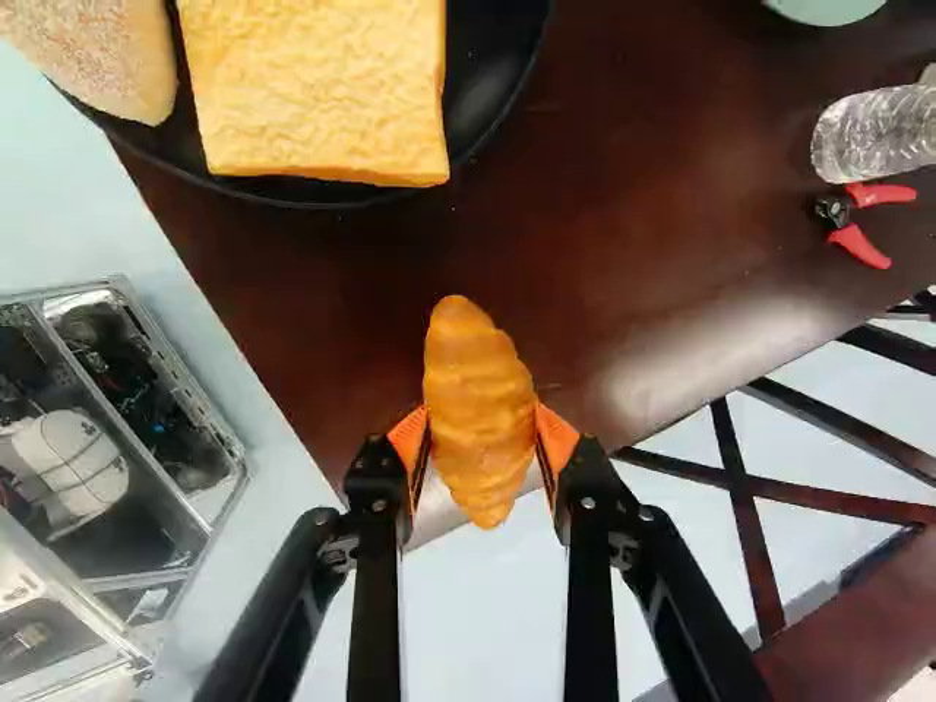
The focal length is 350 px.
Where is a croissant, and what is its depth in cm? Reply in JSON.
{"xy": [478, 402], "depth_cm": 17.1}
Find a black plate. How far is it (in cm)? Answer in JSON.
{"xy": [505, 72], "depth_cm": 18.4}
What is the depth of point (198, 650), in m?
1.06
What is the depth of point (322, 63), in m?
0.15
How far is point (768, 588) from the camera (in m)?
0.38
